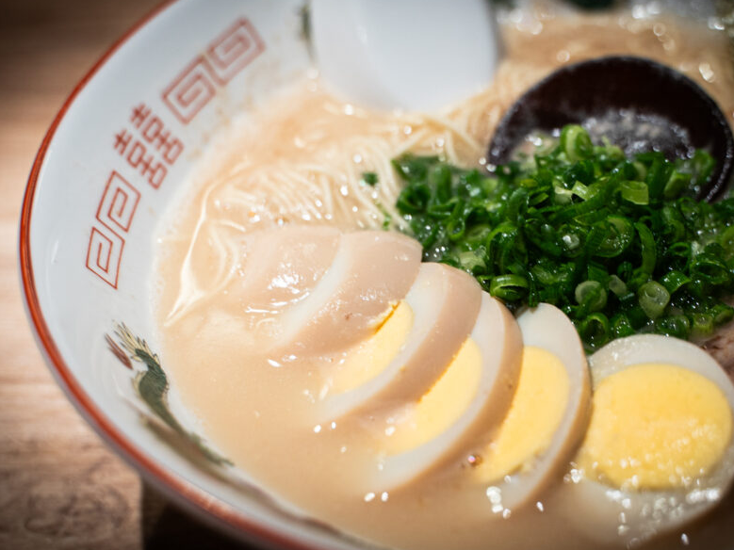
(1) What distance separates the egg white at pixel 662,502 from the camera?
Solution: From where the picture was taken, the egg white at pixel 662,502 is about 0.16 metres away.
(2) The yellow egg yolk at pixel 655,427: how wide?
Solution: From the image, the width of the yellow egg yolk at pixel 655,427 is estimated at 0.03 metres.
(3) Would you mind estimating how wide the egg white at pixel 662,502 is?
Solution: Measured across, the egg white at pixel 662,502 comes to 0.04 metres.
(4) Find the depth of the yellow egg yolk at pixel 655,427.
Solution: From the viewpoint of this photo, the yellow egg yolk at pixel 655,427 is 0.16 metres away.
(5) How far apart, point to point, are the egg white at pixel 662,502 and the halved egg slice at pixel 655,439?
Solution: Measured in 3D, the distance from the egg white at pixel 662,502 to the halved egg slice at pixel 655,439 is 0.01 metres.
